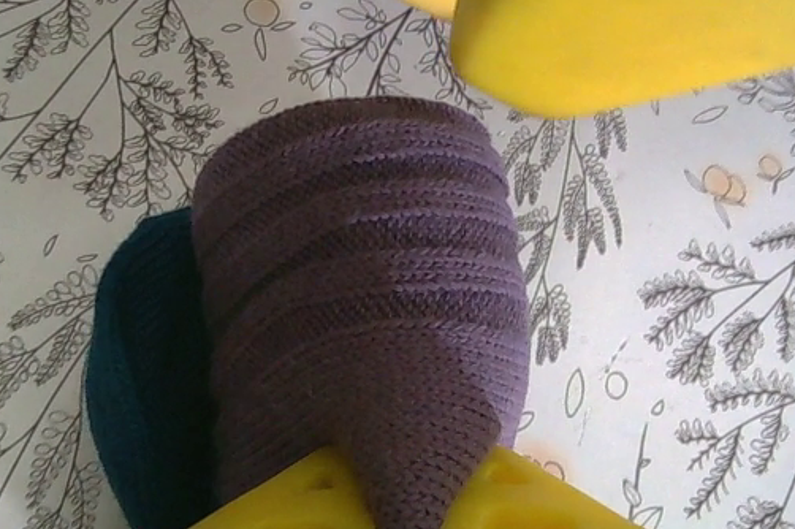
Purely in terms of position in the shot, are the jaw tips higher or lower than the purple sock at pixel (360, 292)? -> In the shot, the jaw tips appear lower than the purple sock at pixel (360, 292).
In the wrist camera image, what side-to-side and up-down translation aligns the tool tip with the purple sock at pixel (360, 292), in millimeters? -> That's 7 millimetres to the left and 31 millimetres up.
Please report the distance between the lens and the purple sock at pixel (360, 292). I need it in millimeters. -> Maybe 85 millimetres.
